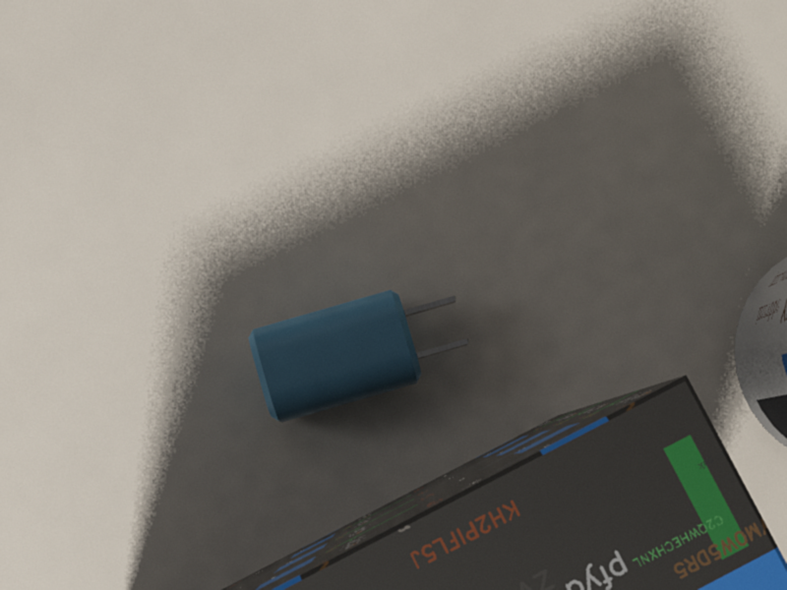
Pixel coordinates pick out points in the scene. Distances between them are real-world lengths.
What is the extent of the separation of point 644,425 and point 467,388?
21.5 cm

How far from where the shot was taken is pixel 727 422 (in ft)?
1.583

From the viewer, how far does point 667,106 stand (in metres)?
0.492

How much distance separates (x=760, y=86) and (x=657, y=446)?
0.817 feet

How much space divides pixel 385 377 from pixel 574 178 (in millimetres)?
86

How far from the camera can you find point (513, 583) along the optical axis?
26.7 centimetres

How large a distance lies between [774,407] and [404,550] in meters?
0.208

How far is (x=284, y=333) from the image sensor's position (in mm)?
458

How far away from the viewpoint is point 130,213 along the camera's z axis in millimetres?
489

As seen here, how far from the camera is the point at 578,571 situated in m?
0.267

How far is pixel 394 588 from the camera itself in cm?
26.7

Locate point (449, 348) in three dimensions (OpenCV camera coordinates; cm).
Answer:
(1.6, 1.5, 46.8)

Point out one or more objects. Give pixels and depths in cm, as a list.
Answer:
- charger (339, 354): 45.7 cm

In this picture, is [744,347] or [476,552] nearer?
[476,552]

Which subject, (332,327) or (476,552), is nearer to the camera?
(476,552)

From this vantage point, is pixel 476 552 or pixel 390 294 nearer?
pixel 476 552

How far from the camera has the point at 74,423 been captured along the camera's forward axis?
0.482m

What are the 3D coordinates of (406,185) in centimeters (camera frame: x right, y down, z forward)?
(0.4, -3.3, 49.0)
